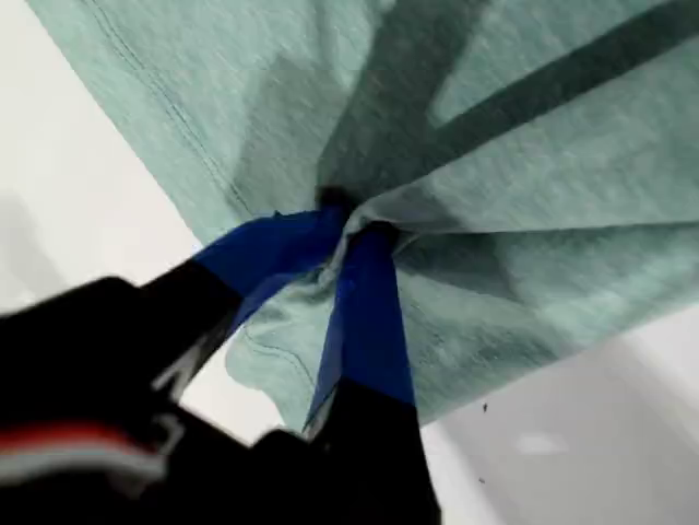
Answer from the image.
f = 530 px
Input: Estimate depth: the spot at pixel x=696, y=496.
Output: About 6 in from the camera.
